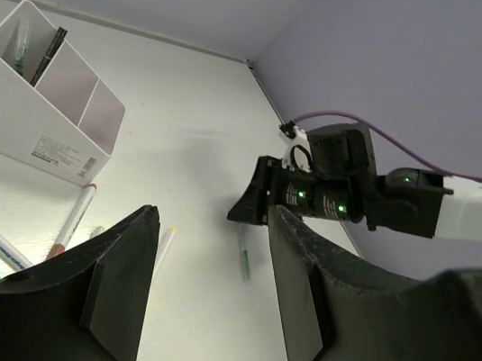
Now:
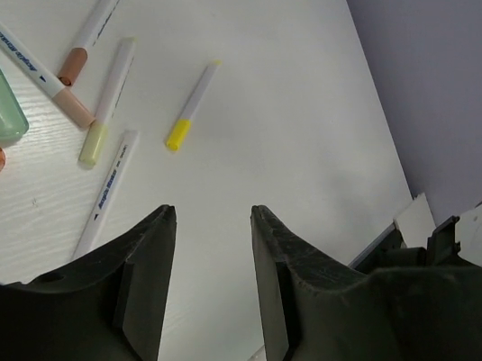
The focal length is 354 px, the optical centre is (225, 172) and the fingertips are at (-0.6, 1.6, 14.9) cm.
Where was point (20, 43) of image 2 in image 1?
[14, 251]
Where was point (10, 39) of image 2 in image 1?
[7, 249]
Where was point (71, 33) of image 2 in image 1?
[53, 233]
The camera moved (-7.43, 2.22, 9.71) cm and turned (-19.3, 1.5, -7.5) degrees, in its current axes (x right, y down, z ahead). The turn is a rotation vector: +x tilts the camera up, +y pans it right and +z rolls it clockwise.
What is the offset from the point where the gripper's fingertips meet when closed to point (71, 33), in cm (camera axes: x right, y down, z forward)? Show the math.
Same point in image 1: (53, 233)
Lens distortion: small
Without the rotation = (53, 233) rotated by (19.3, -1.5, 7.5) degrees = (41, 89)
Disparity in y = 89 - 33 = 56 px
Pixels from centre = 89 - 172 = -83 px
Depth = (focal length * move down - pixels from centre * move ahead) / disparity = (354 * 2.22 - (-83) * 9.71) / 56 = (785.88 - (-805.93)) / 56 = 1591.81 / 56 = 28.4 cm
Right of the camera ≈ -12.5 cm
Down from the camera ≈ -11.3 cm
Offset = (right, down, depth) - fingertips = (-12.5, -11.3, 28.4) - (-0.6, 1.6, 14.9) = (-11.9, -12.9, 13.5) cm
Between the fingers? no
